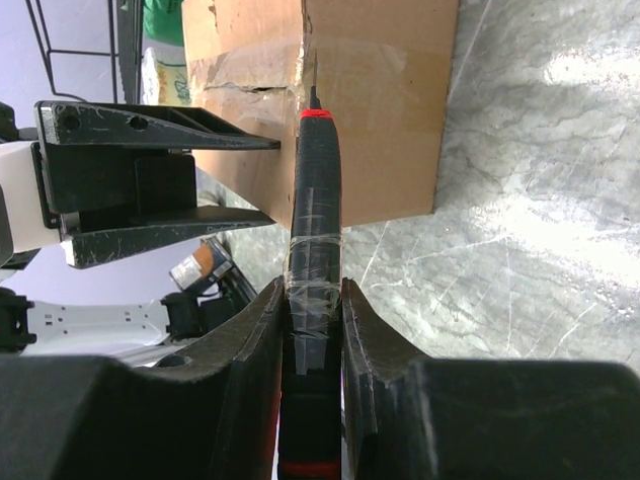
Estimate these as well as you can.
Note to self: check how much farther point (95, 242) is from the camera than point (321, 113).
A: 8 centimeters B: 29 centimeters C: 15 centimeters
A
Give me the range from the camera to point (273, 323).
A: 5 centimeters B: 11 centimeters C: 43 centimeters D: 22 centimeters
B
what is distance of point (326, 347) to the camera
A: 11 centimeters B: 74 centimeters C: 40 centimeters D: 21 centimeters
A
Which one is deeper in the image, point (283, 389) or point (529, 102)?
A: point (529, 102) B: point (283, 389)
A
Distance of point (595, 59) from the lens?
A: 17 centimeters B: 33 centimeters
A
how far point (321, 113) from point (273, 323)
A: 19 centimeters B: 9 centimeters
B
Work out how far point (595, 59) is from point (326, 347).
A: 31 centimeters B: 10 centimeters C: 17 centimeters
C
Quick check: how far is point (95, 242) from point (283, 389)?
A: 8 centimeters B: 36 centimeters C: 17 centimeters
C
